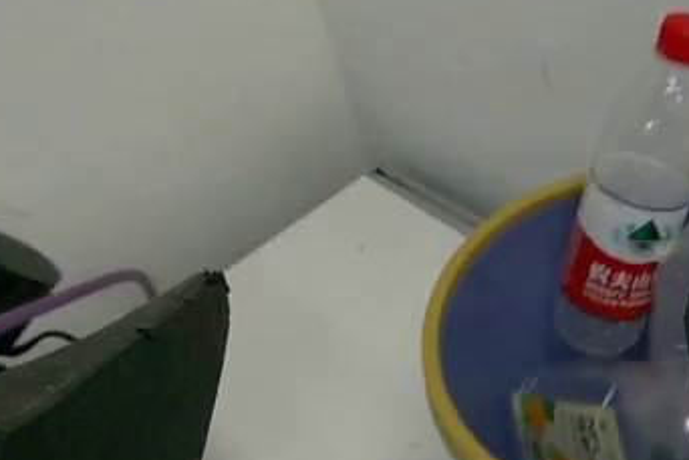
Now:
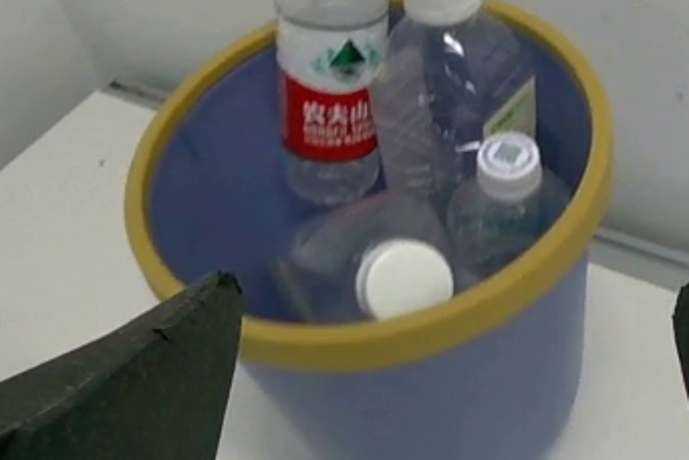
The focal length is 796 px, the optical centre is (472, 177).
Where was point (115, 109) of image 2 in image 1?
[380, 198]
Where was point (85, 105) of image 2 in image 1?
[354, 187]
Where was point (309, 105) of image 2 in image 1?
[597, 265]
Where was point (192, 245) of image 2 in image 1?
[466, 371]
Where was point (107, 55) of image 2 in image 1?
[378, 134]
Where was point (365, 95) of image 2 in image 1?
[651, 269]
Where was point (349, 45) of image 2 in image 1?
[650, 223]
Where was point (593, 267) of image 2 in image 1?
out of view
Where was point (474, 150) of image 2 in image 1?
out of view
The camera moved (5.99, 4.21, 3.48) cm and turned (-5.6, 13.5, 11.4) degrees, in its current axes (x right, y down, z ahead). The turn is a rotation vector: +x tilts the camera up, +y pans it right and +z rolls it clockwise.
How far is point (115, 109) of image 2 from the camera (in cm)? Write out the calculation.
Same point in image 1: (380, 198)
Lens distortion: small
Without the rotation = (380, 198) rotated by (5.6, -13.5, -11.4) degrees = (180, 158)
Parallax in x = 180 - 115 = 65 px
Pixels from centre = 180 - 472 = -292 px
Depth = (focal length * move right - pixels from centre * move ahead) / parallax = (796 * 5.99 - (-292) * 3.48) / 65 = (4768.04 - (-1016.16)) / 65 = 5784.2 / 65 = 89.0 cm
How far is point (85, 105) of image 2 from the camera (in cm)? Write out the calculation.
Same point in image 1: (354, 187)
Lens distortion: small
Without the rotation = (354, 187) rotated by (5.6, -13.5, -11.4) degrees = (149, 152)
Parallax in x = 149 - 85 = 64 px
Pixels from centre = 149 - 472 = -323 px
Depth = (focal length * move right - pixels from centre * move ahead) / parallax = (796 * 5.99 - (-323) * 3.48) / 64 = (4768.04 - (-1124.04)) / 64 = 5892.08 / 64 = 92.1 cm
